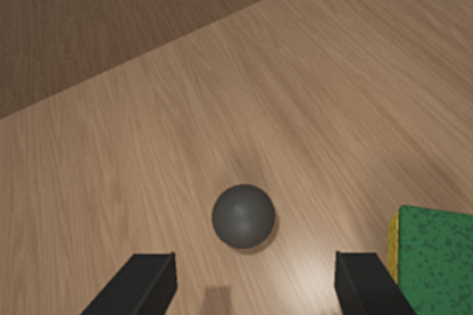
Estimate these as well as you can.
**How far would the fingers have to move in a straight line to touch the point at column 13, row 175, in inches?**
11.5 in

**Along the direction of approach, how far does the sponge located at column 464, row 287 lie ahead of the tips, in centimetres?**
1.8 cm

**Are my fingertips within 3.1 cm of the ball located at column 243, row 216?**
nope

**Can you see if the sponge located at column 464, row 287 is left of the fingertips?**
nope

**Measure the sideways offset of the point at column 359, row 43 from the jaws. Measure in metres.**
0.096 m to the right

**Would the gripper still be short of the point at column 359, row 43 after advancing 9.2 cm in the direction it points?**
yep

